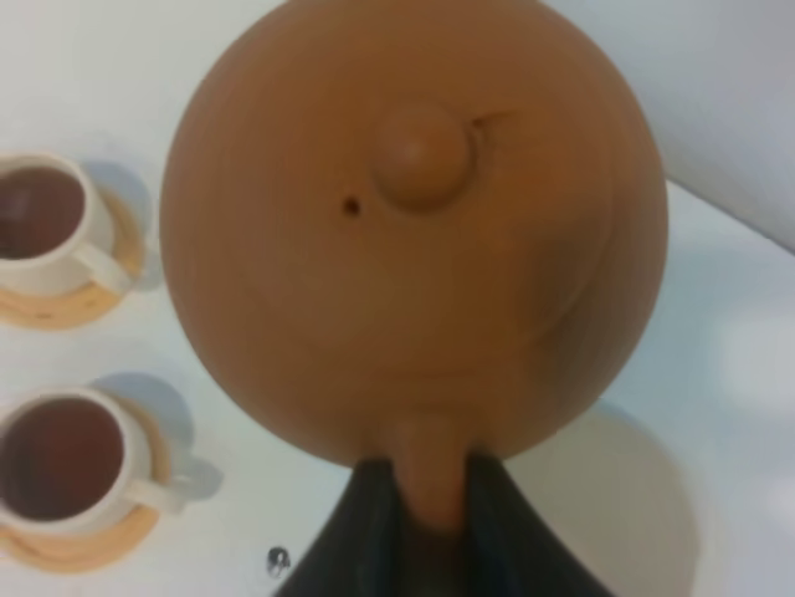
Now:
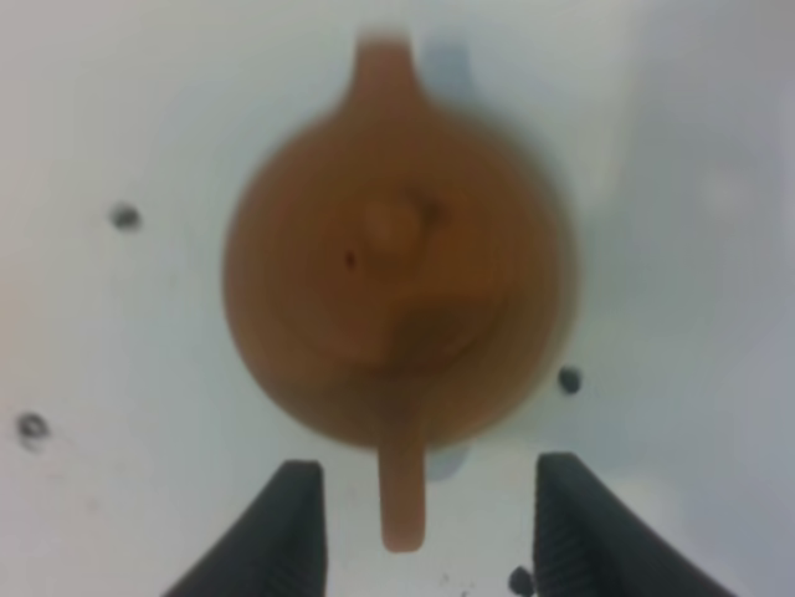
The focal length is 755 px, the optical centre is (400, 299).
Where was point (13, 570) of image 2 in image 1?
out of view
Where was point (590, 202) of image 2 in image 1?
[698, 534]
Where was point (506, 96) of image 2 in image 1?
[657, 445]
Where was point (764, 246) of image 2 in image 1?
out of view
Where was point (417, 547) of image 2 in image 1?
out of view
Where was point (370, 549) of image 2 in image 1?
out of view
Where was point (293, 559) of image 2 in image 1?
on the gripper
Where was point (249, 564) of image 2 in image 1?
on the gripper
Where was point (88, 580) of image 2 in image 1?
out of view
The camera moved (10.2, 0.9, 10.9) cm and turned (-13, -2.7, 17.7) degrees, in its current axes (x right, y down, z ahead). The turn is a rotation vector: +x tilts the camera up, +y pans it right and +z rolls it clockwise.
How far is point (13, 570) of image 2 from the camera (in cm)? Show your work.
Same point in image 1: out of view, so can't triangulate
Depth ≈ 22.1 cm
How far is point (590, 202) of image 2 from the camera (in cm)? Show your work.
Same point in image 1: (698, 534)
Lens distortion: small
With the camera's turn undone = (698, 534) rotated by (13, 2.7, -17.7) degrees = (761, 257)
Parallax in x = 761 - 590 = 171 px
Pixels from centre = 761 - 400 = 361 px
Depth = (focal length · move right - pixels from centre · move ahead) / parallax = (755 · 10.2 - 361 · 10.9) / 171 = (7701 - 3934.9) / 171 = 3766.1 / 171 = 22.0 cm
